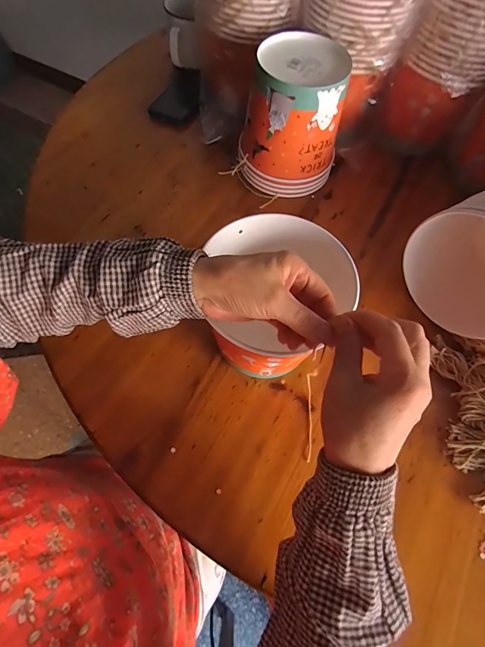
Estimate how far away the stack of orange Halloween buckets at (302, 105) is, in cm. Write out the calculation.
Edges: (311, 32), (279, 197)
Actual size ≈ 26.3 cm
Apparent size = √((311 − 279)² + (197 − 32)²) = 168 px
Focal length ≈ 320 px
Depth = focal length × actual size / apparent size = 320 × 26.3 / 168 = 50.1 cm
